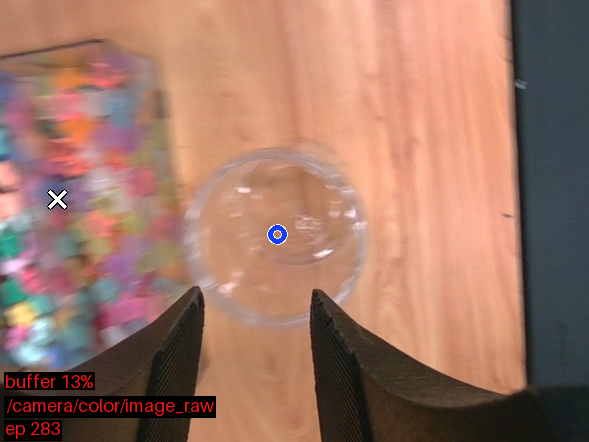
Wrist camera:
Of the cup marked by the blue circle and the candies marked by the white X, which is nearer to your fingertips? the cup
